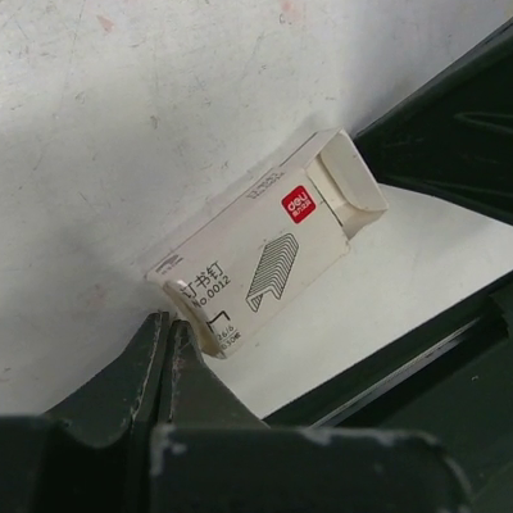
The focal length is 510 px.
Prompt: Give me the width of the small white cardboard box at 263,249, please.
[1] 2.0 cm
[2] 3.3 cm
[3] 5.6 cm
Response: 2

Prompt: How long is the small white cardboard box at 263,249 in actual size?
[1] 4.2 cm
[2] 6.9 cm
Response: 2

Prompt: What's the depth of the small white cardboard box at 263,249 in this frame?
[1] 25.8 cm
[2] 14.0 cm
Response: 2

